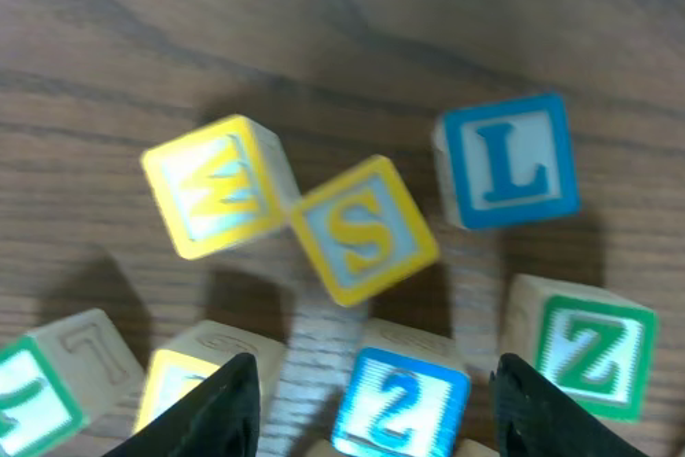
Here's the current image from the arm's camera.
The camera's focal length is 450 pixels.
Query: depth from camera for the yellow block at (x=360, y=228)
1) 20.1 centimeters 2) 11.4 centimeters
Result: 2) 11.4 centimeters
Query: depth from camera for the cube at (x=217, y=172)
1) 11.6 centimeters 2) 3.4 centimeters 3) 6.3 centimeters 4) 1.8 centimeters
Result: 1) 11.6 centimeters
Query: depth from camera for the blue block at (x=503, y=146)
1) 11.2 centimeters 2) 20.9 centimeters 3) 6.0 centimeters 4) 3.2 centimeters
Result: 1) 11.2 centimeters
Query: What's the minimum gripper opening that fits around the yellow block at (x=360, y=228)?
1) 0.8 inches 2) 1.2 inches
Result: 2) 1.2 inches
